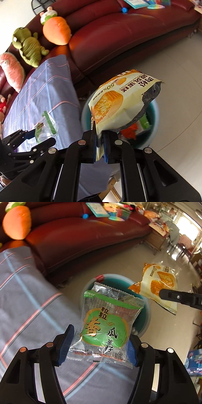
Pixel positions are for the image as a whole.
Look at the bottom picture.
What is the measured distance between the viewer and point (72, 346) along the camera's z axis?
89 millimetres

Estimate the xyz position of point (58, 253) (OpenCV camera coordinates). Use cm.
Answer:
(-21.0, -24.9, 40.1)

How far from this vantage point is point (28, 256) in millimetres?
291

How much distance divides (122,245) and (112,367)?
1047mm

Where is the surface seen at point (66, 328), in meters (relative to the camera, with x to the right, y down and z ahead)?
(-0.063, 0.046, 0.162)

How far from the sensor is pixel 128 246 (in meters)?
0.98

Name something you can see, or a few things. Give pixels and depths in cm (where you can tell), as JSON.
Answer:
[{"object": "green seed packet", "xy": [107, 323], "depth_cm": 9.4}, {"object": "wooden side table", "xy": [156, 240], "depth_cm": 121.8}, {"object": "worktop", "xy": [14, 303]}]

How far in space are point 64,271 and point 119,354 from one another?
578mm

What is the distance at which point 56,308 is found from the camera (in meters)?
0.17

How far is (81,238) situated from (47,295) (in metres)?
0.46

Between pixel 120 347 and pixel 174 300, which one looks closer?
pixel 120 347

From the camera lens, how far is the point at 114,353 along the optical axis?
84 millimetres

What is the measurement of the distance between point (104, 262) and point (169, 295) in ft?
3.13

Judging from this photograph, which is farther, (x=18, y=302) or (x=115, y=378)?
(x=18, y=302)

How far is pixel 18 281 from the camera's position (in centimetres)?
17.5

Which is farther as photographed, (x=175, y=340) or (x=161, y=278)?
(x=175, y=340)

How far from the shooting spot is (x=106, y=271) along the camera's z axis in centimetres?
92.8

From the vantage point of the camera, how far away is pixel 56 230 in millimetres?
438
